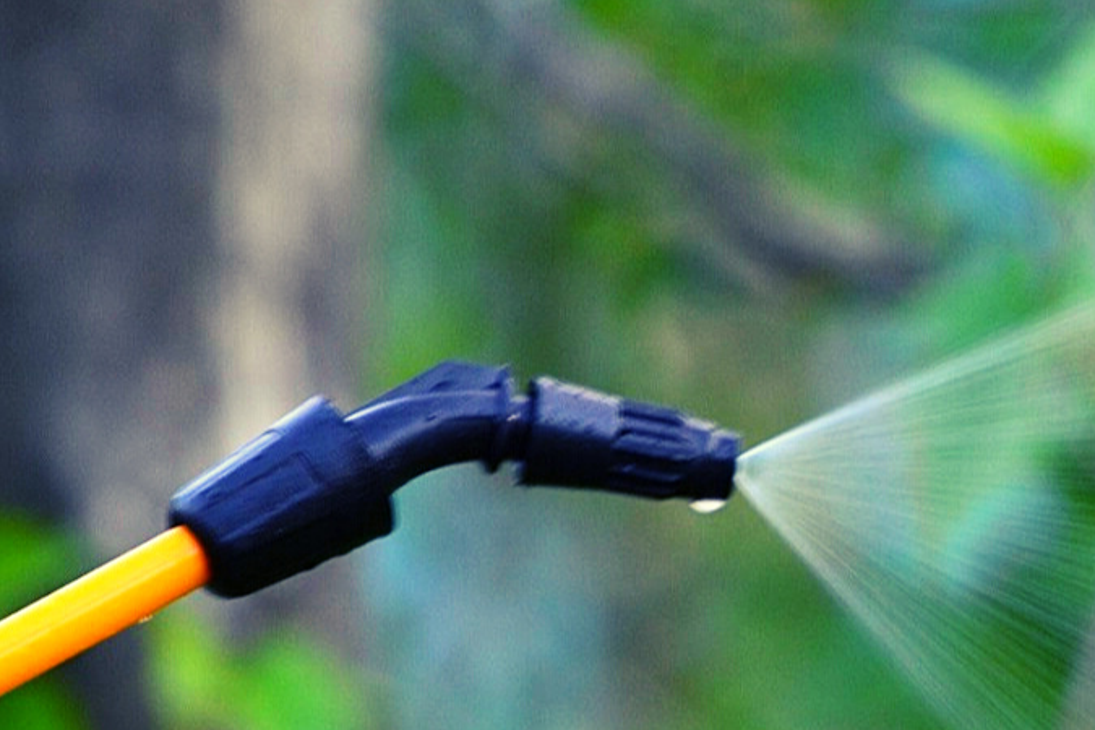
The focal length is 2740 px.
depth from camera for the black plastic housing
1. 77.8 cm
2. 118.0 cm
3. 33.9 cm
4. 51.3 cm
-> 4
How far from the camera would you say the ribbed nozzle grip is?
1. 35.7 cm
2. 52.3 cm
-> 2
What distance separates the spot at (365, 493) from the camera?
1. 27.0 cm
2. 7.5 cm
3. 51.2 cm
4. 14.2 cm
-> 3
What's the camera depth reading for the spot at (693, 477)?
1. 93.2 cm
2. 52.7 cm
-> 2
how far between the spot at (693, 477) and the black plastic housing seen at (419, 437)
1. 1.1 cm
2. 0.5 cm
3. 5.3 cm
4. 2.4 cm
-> 3
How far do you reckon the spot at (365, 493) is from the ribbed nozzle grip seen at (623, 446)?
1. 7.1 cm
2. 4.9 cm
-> 2
